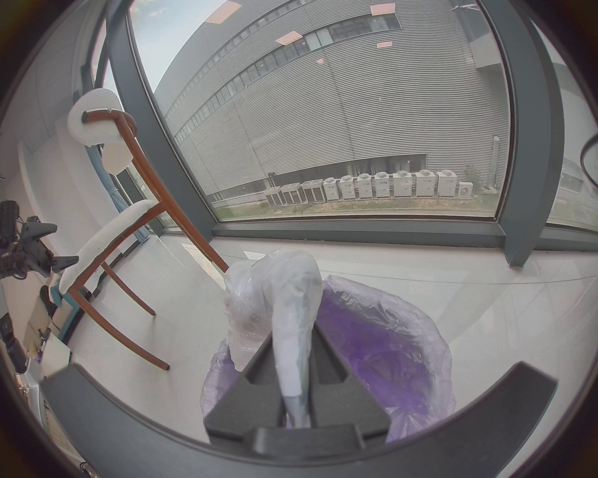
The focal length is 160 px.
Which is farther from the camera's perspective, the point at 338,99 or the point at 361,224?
the point at 361,224

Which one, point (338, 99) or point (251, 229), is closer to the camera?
point (338, 99)

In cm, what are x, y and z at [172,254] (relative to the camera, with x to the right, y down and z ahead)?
(-97.3, 11.4, 106.0)

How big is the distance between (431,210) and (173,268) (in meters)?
1.35

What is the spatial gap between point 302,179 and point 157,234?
206.5 centimetres

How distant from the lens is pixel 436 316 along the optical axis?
0.903 ft

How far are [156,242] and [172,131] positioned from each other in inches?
56.41

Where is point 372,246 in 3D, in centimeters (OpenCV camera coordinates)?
(24.0, 2.3, 50.0)

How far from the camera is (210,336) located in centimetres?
45.3

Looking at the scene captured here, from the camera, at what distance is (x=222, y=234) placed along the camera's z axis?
36.11 inches

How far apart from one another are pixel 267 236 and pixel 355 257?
0.41 meters

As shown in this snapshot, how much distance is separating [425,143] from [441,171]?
93 mm

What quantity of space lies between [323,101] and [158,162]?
87.8cm

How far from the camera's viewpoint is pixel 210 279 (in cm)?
68.4

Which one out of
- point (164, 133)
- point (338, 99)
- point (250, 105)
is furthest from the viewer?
point (164, 133)

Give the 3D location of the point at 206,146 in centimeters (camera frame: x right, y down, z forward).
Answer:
(-43.6, -44.0, 63.7)

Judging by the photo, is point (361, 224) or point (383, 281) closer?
point (383, 281)

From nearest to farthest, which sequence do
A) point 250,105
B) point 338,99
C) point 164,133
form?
point 338,99 → point 250,105 → point 164,133

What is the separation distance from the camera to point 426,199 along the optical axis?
1.363 ft

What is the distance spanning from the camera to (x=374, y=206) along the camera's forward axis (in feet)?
1.70

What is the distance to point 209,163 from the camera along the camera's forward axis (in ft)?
2.29

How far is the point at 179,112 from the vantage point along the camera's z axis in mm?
547

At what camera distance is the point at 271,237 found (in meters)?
0.73
